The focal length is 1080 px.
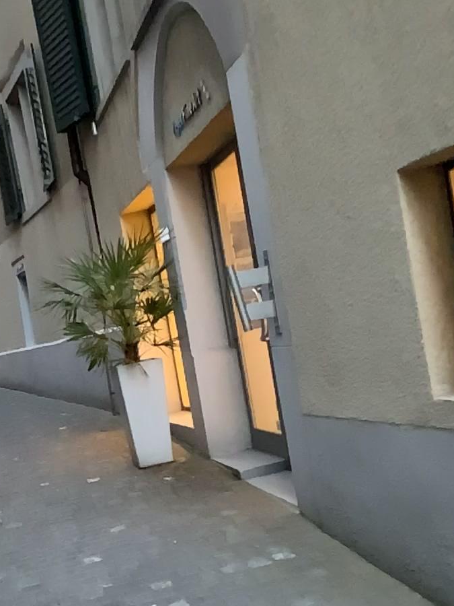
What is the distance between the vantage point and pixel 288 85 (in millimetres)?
4349

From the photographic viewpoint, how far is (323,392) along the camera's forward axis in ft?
15.2

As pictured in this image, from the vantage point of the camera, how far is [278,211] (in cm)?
473

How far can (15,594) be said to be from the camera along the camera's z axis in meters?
4.46

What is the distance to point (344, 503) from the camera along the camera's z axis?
454 cm

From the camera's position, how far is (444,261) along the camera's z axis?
3.49 meters

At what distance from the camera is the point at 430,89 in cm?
324

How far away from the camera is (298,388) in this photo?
4.93m

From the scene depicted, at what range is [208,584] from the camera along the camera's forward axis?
4253 millimetres
